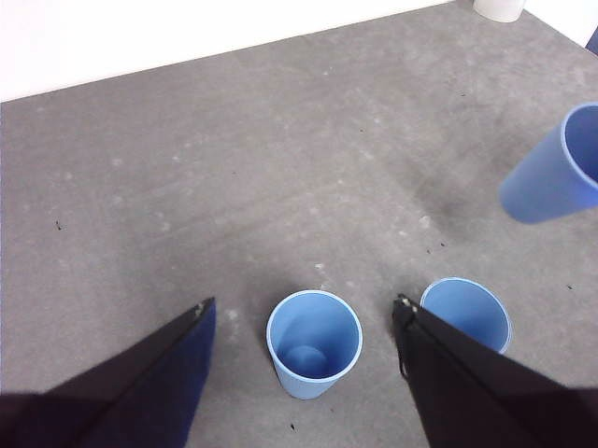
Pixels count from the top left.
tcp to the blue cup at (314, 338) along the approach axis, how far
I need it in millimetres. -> About 269 mm
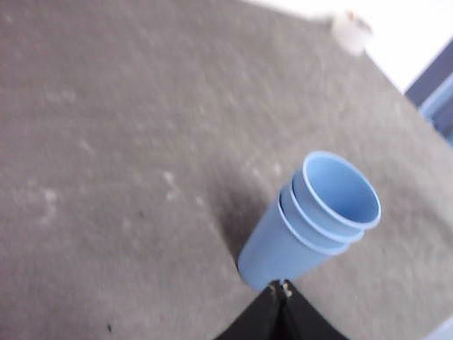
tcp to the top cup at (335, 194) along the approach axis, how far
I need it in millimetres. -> About 258 mm
